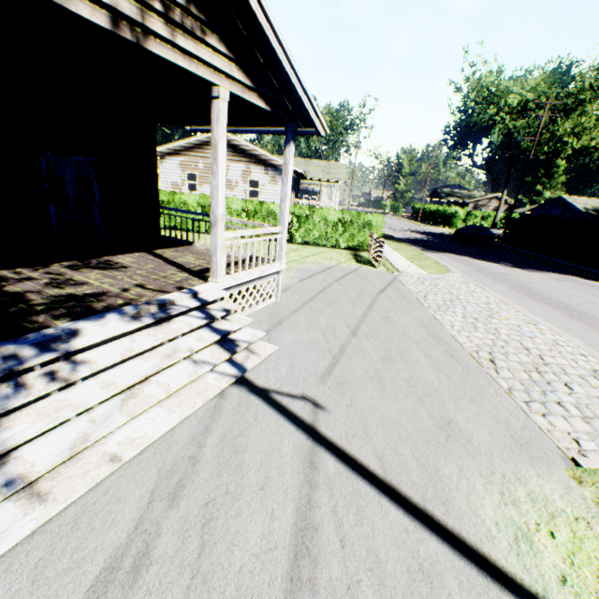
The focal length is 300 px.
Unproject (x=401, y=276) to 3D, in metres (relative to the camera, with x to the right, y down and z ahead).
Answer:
(4.39, -0.99, 12.96)

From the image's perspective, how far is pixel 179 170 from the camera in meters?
24.0

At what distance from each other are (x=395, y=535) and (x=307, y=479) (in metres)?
0.99

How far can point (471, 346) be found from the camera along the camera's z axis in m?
7.05

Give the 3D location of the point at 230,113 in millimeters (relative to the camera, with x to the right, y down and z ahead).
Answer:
(-1555, -4199, 6770)

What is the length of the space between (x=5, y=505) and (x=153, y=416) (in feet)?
4.59

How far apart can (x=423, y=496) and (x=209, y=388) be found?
3.02 metres

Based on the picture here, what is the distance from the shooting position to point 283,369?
17.6 ft

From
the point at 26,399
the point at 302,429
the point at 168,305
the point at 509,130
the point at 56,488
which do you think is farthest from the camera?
the point at 509,130

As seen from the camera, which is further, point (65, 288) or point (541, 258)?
point (541, 258)

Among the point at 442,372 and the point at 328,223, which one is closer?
the point at 442,372

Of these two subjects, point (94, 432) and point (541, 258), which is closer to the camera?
point (94, 432)

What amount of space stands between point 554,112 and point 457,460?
63244mm

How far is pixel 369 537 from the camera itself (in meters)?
2.85

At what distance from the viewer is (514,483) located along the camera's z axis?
3.60 m

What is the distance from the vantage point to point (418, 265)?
50.1ft

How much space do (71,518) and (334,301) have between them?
7.31 metres

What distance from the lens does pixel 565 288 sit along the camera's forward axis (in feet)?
46.1

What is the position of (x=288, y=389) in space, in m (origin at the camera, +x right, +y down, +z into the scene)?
(-0.17, 1.46, 4.84)

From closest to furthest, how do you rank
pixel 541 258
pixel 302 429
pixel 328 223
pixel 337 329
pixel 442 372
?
pixel 302 429 → pixel 442 372 → pixel 337 329 → pixel 328 223 → pixel 541 258

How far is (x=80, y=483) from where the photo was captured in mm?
2867

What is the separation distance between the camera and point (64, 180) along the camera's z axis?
12008 mm

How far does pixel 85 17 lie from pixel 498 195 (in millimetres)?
74933
